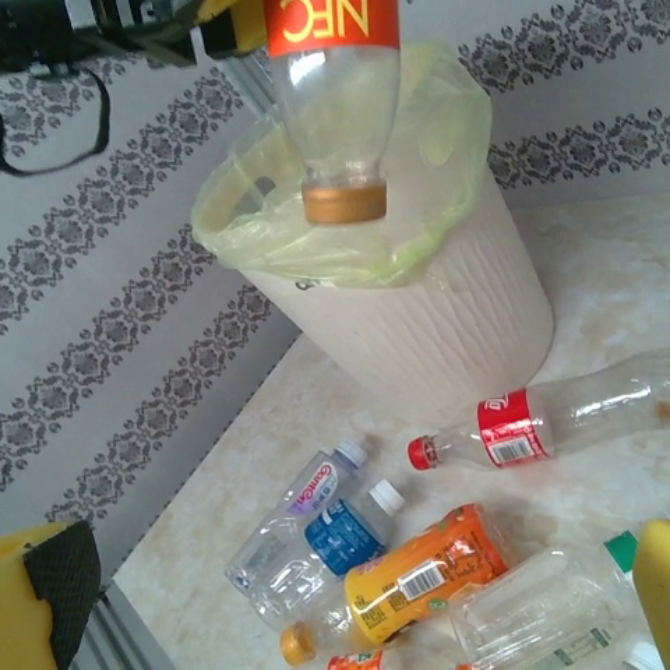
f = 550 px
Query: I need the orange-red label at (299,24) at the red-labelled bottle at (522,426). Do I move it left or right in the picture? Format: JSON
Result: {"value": "right"}
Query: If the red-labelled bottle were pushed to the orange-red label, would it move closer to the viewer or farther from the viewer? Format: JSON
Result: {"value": "closer"}
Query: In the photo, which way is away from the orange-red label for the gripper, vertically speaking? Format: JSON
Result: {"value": "down"}
